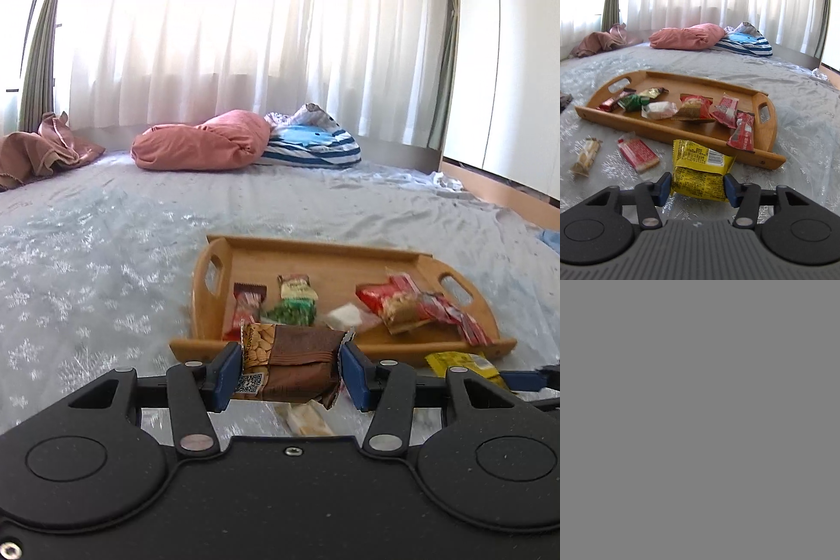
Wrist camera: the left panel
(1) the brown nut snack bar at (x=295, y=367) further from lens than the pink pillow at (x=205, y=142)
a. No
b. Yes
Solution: a
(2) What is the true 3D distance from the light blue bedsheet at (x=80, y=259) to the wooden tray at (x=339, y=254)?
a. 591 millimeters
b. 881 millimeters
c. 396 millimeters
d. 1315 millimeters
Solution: c
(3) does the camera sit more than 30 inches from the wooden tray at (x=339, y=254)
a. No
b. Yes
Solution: a
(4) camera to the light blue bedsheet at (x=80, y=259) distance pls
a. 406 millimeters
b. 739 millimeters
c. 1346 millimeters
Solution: a
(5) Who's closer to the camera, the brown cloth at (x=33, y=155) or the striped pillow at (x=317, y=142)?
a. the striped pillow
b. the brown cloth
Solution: b
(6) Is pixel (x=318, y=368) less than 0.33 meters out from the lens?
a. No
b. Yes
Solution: b
